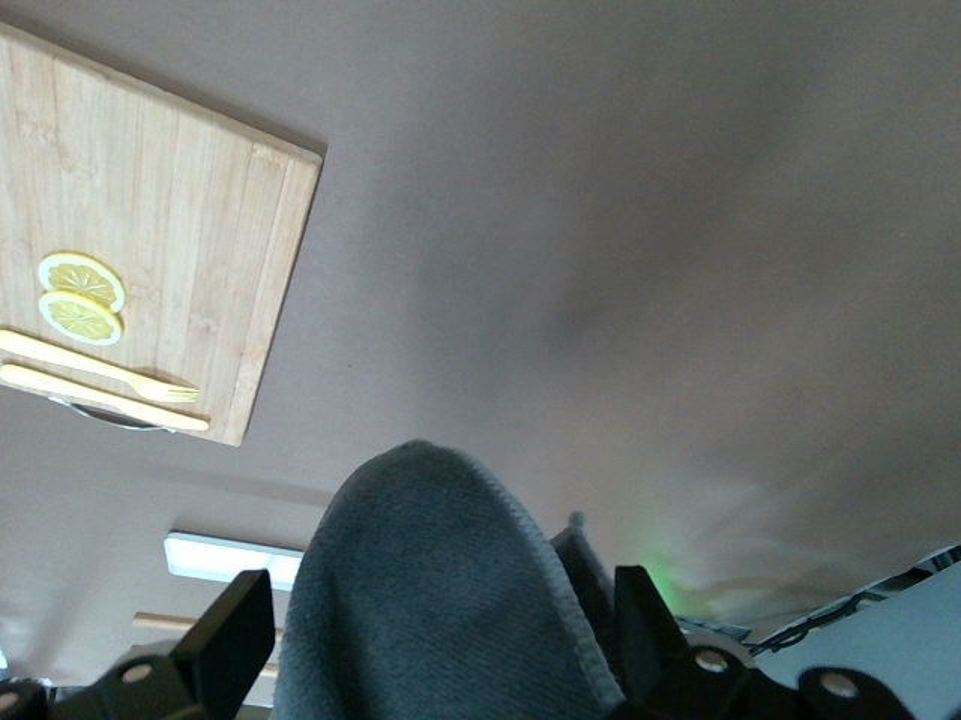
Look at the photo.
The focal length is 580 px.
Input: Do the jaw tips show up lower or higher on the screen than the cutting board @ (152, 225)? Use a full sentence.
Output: In the shot, the jaw tips appear lower than the cutting board @ (152, 225).
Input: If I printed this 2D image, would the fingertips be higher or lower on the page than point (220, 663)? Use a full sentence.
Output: The fingertips are higher in the 2D image.
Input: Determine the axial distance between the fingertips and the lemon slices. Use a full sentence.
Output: The forward offset of the lemon slices from the gripper's fingertips along the tool axis is 11.8 inches.
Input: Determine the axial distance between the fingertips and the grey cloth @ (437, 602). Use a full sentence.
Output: The forward offset of the grey cloth from the gripper's fingertips along the tool axis is 0.5 inches.
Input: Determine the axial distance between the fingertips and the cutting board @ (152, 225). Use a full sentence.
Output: The forward offset of the cutting board from the gripper's fingertips along the tool axis is 10.1 inches.
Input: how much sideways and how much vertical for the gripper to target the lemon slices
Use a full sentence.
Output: Aligning the claw with the lemon slices in the gripper's frame takes 11.9 inches left and 2.9 inches up.
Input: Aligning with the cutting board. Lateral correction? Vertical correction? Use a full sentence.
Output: Along its own axes, the gripper should go toward the cutting board by 8.6 inches left and 5.0 inches up.
